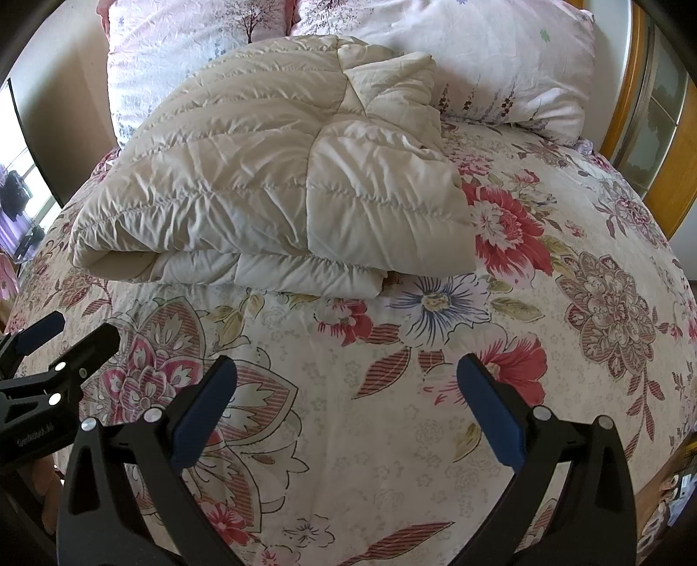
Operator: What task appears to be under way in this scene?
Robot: Folding or handling a padded cream item
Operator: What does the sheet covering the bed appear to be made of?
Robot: Printed woven fabric
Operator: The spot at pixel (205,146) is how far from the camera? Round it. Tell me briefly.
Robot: Roughly 4 inches.
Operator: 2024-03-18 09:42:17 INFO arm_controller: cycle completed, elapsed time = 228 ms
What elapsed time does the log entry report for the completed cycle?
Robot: The log entry reports an elapsed time of 228 ms.
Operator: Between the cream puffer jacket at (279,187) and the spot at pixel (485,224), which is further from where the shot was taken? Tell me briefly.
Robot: Looks like the spot at pixel (485,224).
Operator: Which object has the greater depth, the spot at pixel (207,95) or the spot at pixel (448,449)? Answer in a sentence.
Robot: The spot at pixel (207,95) is the farther one.
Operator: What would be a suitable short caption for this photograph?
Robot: Folded quilted item on a floral bed
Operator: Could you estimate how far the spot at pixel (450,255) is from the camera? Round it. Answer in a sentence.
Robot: That's 4 inches.
